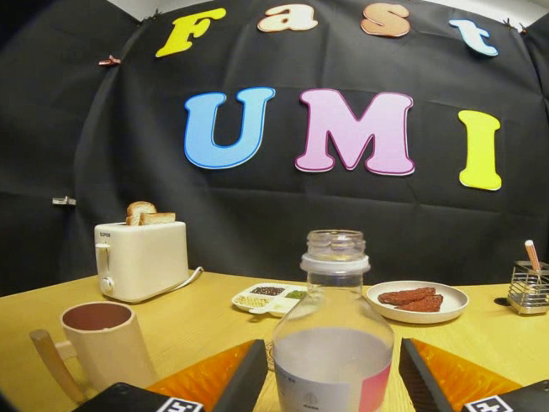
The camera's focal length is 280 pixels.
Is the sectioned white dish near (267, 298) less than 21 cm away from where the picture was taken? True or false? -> False.
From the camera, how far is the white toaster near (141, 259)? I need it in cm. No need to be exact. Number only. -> 49
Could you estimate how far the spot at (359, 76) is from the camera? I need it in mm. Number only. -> 762
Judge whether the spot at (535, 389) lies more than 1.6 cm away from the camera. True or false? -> True.
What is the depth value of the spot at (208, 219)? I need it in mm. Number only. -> 855
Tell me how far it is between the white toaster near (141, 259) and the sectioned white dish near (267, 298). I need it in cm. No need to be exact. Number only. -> 26
